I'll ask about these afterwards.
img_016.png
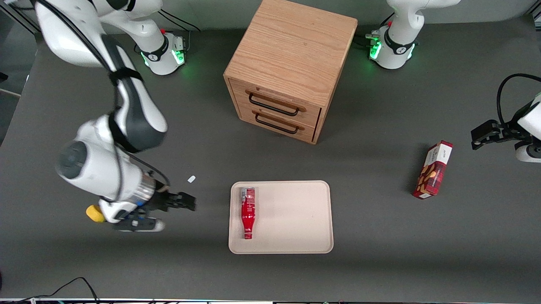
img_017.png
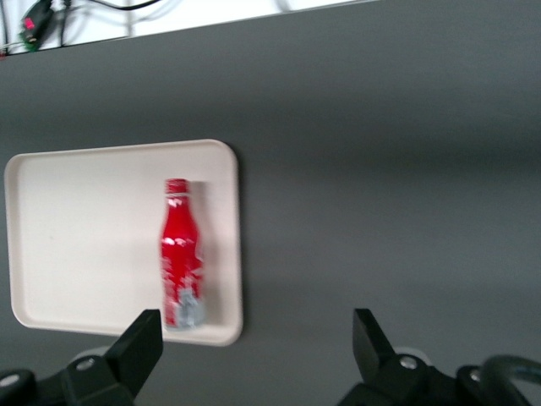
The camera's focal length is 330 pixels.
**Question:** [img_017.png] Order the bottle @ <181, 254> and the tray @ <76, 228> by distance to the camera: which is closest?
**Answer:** the bottle

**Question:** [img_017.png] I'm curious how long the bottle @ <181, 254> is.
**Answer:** 0.192 meters

